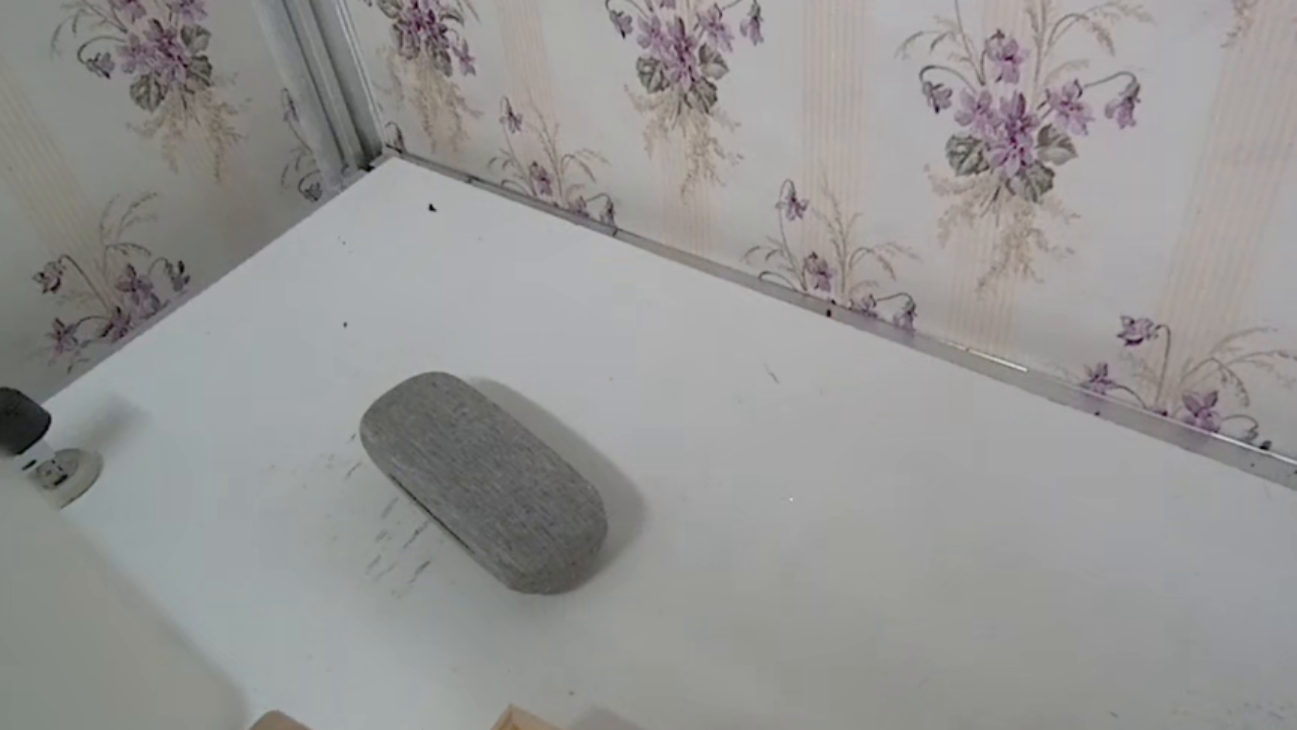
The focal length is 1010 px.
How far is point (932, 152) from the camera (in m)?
0.560
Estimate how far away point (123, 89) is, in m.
0.689
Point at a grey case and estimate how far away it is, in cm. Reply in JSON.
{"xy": [467, 460], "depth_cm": 50.8}
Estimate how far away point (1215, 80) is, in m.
0.462
